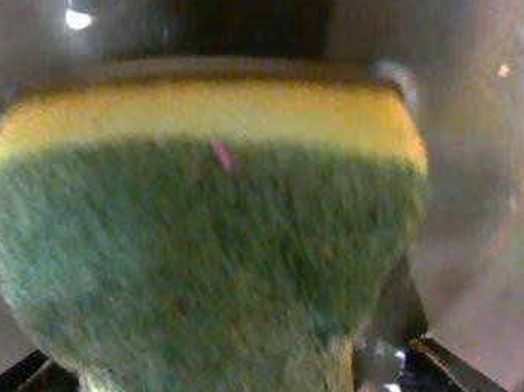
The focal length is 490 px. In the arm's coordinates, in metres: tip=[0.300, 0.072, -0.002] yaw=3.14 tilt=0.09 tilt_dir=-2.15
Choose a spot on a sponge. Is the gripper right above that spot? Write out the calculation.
Sponge: pixel (140, 160)
Spot straight below the gripper: (240, 361)
Error right in the picture ≈ -0.014 m
Error up in the picture ≈ 0.046 m
Picture right, in the arm's axes = (cos(yaw), sin(yaw)) = (cos(3.14), sin(3.14)) = (-1.000, 0.002)
Picture up, in the arm's axes = (-sin(yaw), cos(yaw)) = (-0.002, -1.000)
Move = error right · picture right + error up · picture up = -0.014 · (-1.000, 0.002) + 0.046 · (-0.002, -1.000) = (0.014, -0.046) m
Target = tip + move = (0.300, 0.072) + (0.014, -0.046) = (0.314, 0.026) m
Length of the move = √(0.014² + (-0.046)²) = 0.048 m
Lined up (within 0.02 m)? 0.048 ≥ 0.02, so no
